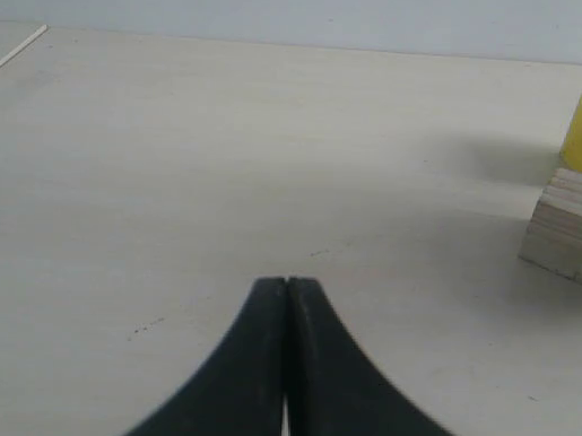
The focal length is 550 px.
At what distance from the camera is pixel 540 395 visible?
30.7 cm

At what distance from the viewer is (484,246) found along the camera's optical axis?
1.294 ft

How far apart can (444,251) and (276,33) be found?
0.377 metres

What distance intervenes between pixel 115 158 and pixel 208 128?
0.290 feet

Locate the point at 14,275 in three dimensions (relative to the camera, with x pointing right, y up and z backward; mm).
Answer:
(-176, -36, -360)

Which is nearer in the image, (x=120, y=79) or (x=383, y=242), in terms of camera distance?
(x=383, y=242)

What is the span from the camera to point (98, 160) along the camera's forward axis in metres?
0.459

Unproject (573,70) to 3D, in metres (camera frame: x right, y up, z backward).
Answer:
(0.317, 0.166, -0.622)

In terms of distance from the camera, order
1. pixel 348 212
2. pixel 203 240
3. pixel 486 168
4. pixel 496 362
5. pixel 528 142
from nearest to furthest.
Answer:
1. pixel 496 362
2. pixel 203 240
3. pixel 348 212
4. pixel 486 168
5. pixel 528 142

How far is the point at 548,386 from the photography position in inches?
12.27

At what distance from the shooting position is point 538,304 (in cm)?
35.6

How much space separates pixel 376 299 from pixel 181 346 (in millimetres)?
122

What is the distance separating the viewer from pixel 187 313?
34.1 cm

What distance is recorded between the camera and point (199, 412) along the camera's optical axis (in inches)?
2.80

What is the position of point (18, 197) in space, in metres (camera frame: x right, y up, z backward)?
(-0.205, 0.016, -0.420)

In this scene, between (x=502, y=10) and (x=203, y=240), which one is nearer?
(x=203, y=240)

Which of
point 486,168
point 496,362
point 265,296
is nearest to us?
point 265,296

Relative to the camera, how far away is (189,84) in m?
0.570

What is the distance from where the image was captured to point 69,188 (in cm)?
43.0

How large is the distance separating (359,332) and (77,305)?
170 millimetres

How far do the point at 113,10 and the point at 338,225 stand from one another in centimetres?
42.8

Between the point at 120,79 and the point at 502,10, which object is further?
the point at 502,10

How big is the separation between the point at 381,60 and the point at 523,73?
0.513 feet
